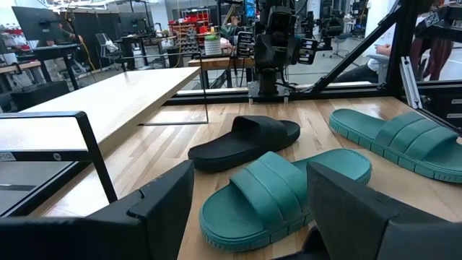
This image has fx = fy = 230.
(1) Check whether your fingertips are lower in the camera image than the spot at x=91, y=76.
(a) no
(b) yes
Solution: (b) yes
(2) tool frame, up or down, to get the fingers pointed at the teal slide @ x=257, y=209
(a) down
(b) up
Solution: (a) down
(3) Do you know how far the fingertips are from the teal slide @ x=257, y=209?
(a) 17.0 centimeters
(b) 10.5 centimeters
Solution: (a) 17.0 centimeters
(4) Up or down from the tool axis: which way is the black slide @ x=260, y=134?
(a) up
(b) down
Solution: (b) down
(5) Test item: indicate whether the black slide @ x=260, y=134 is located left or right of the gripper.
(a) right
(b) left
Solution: (a) right
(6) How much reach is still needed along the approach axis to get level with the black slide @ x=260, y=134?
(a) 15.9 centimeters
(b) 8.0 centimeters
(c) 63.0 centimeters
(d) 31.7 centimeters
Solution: (d) 31.7 centimeters
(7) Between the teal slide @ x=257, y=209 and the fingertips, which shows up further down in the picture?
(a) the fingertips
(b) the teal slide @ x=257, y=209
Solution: (b) the teal slide @ x=257, y=209
